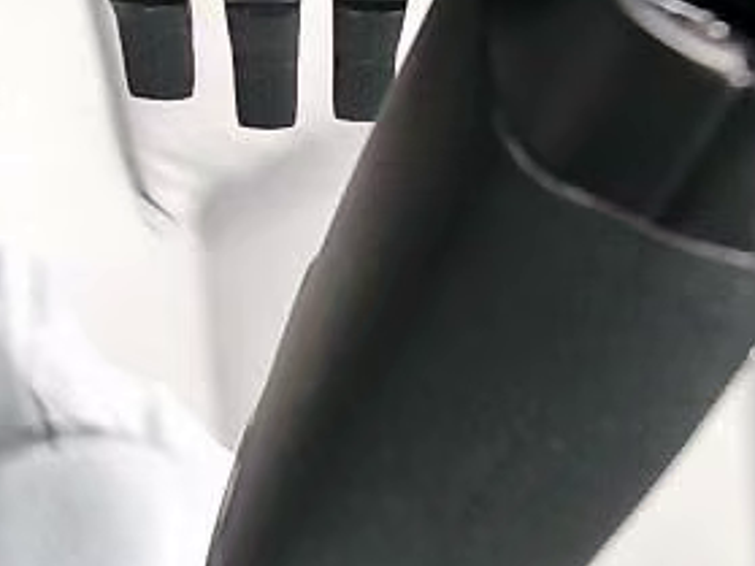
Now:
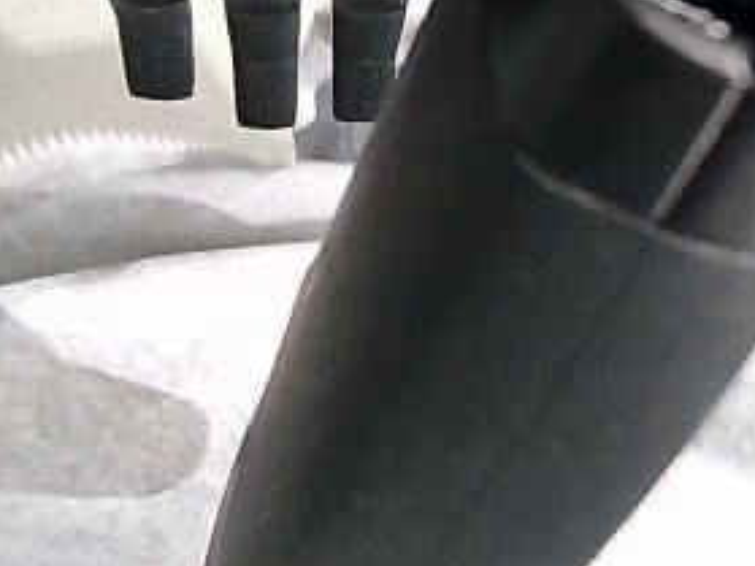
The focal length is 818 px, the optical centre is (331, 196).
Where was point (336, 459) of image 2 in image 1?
on the gripper
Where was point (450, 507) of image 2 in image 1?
on the gripper
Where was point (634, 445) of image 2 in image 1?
on the gripper
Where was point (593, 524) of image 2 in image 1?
on the gripper
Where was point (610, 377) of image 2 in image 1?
on the gripper
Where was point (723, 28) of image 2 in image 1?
on the gripper
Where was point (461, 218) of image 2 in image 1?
on the gripper
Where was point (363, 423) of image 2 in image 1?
on the gripper
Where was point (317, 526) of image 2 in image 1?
on the gripper
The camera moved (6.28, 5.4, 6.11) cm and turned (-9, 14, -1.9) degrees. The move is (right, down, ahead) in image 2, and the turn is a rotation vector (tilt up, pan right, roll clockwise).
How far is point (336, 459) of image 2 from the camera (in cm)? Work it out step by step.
Match in image 1: it moves with the camera, so can't triangulate
Depth by eye ~ 8.0 cm
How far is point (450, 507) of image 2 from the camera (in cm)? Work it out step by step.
Match in image 1: it moves with the camera, so can't triangulate
Depth by eye ~ 7.7 cm
